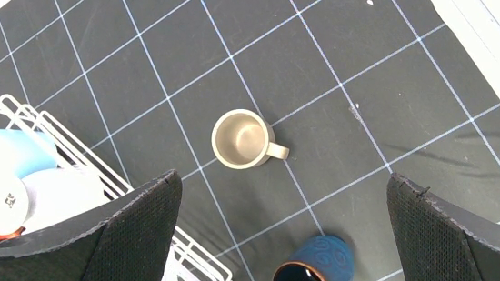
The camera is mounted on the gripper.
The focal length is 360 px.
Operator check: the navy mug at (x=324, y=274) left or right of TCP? Right.
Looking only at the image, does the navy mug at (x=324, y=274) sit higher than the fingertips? No.
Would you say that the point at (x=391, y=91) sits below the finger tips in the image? No.
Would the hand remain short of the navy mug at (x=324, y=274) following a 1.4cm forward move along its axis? Yes.
